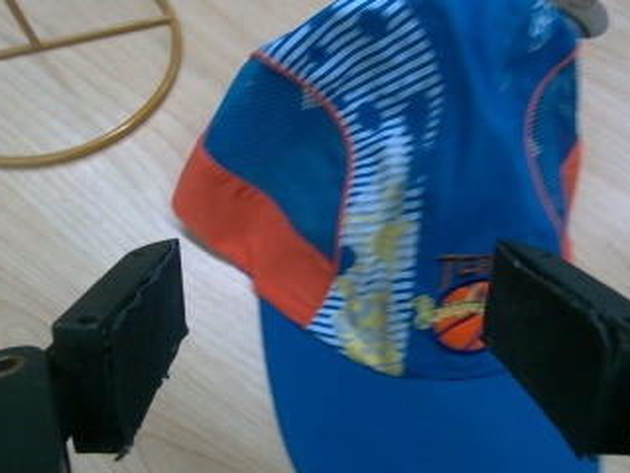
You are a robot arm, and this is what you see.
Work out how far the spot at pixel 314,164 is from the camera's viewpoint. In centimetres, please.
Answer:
Maybe 18.0 cm.
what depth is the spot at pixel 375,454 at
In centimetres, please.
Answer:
It's roughly 18.8 cm from the lens.
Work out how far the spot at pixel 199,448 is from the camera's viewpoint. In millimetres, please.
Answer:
Roughly 183 mm.
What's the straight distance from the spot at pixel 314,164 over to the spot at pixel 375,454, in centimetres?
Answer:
I get 12.9 cm.
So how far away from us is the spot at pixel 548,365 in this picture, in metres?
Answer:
Estimated at 0.080 m.
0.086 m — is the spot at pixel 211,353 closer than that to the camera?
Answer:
No
